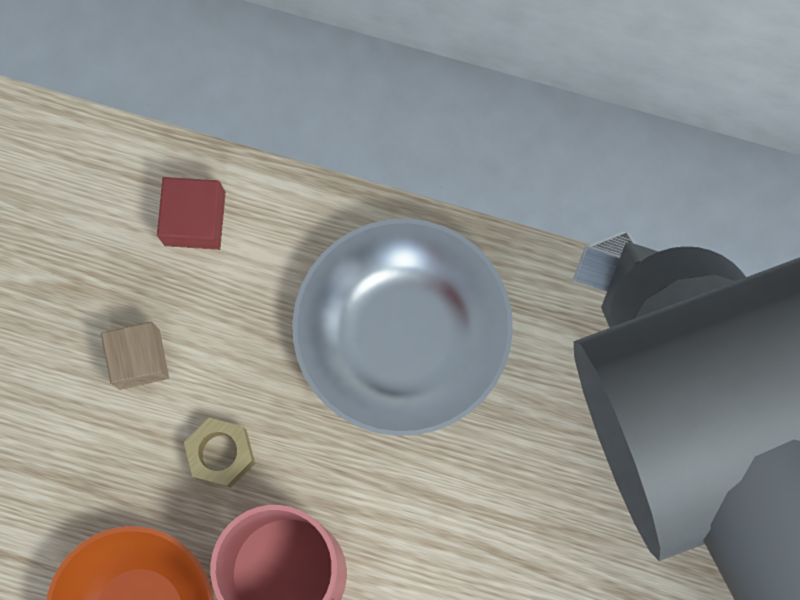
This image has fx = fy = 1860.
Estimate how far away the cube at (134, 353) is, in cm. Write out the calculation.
Real span ~ 3.7 cm
Edges: (129, 326), (140, 384)
Span in the image = sqrt((140 - 129)**2 + (384 - 326)**2) = 59 px
Depth = focal length * real span / span in the image = 1860 * 3.7 / 59 = 116.6 cm
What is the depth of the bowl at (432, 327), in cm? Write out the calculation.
Real span ~ 13.7 cm
Edges: (293, 327), (512, 327)
Span in the image = 512 - 293 = 219 px
Depth = focal length * real span / span in the image = 1860 * 13.7 / 219 = 116.4 cm
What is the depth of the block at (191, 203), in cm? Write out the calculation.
Real span ~ 4.5 cm
Edges: (189, 247), (193, 179)
Span in the image = sqrt((193 - 189)**2 + (247 - 179)**2) = 68 px
Depth = focal length * real span / span in the image = 1860 * 4.5 / 68 = 123.1 cm
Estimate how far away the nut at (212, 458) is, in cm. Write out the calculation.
Real span ~ 4.4 cm
Edges: (194, 477), (244, 428)
Span in the image = sqrt((244 - 194)**2 + (477 - 428)**2) = 70 px
Depth = focal length * real span / span in the image = 1860 * 4.4 / 70 = 116.9 cm
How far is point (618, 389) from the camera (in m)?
0.701
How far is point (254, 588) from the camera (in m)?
1.166
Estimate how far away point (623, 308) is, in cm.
83.1
